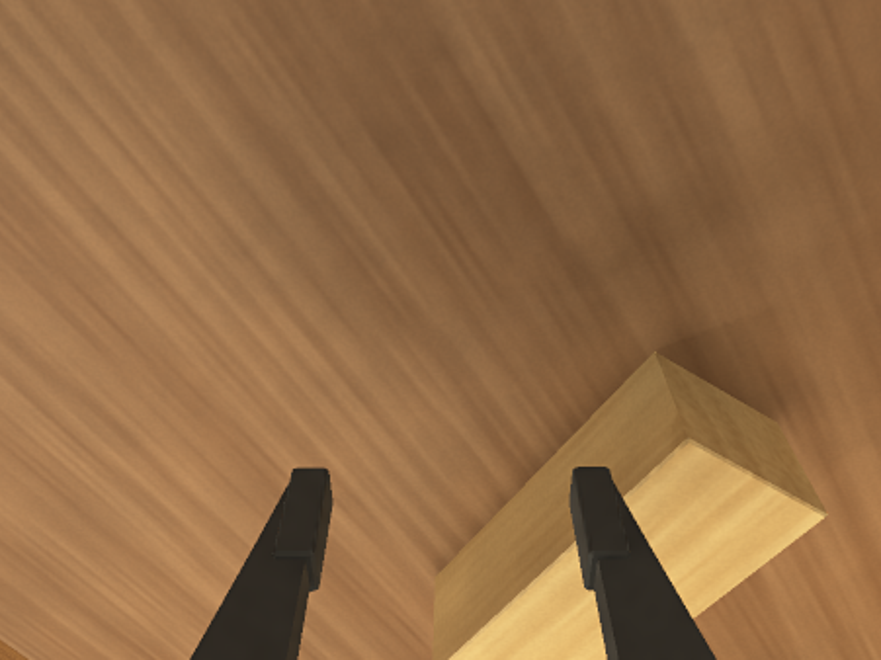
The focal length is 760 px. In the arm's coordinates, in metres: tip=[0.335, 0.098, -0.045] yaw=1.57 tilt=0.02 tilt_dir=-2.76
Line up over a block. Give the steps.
Block: at (680, 491)
Spot straight below the gripper: (451, 369)
Error right in the image ≈ 0.040 m
Error up in the image ≈ -0.007 m
Image right, in the arm's axes = (cos(yaw), sin(yaw)) = (cos(1.57), sin(1.57)) = (0.001, 1.000)
Image up, in the arm's axes = (-sin(yaw), cos(yaw)) = (-1.000, 0.001)
Move = error right * image right + error up * image up = 0.040 * (0.001, 1.000) + (-0.007) * (-1.000, 0.001) = (0.007, 0.040) m
New position = tip + move = (0.335, 0.098) + (0.007, 0.040) = (0.342, 0.138) m
Distance to move = sqrt(0.007^2 + 0.040^2) = 0.041 m
Lined up before moving (within 0.02 m)? 0.041 >= 0.02, so no
